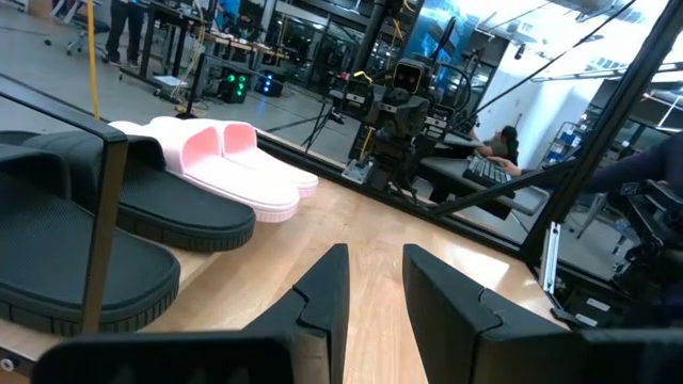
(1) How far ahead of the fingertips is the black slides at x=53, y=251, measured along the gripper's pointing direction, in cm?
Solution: 9.2 centimetres
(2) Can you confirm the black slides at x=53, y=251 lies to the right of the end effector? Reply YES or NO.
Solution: NO
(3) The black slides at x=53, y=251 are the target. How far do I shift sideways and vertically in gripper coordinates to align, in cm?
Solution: left 19.2 centimetres / down 5.0 centimetres
